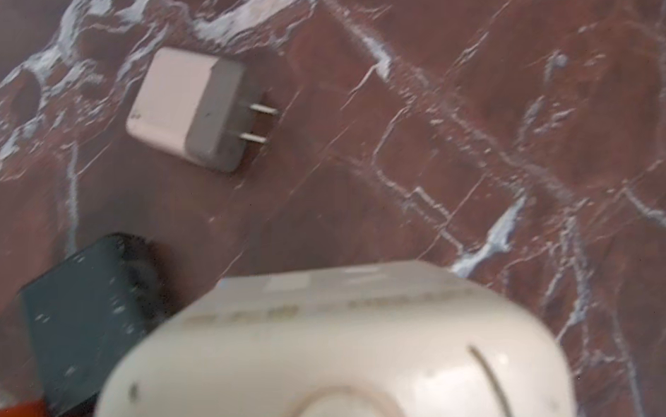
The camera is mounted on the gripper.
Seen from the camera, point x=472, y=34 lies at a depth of 205 mm.
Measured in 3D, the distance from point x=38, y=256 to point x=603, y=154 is 253 mm.
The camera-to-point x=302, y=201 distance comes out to 208 mm.
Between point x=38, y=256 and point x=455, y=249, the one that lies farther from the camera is point x=38, y=256.
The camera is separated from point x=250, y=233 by 210 mm.
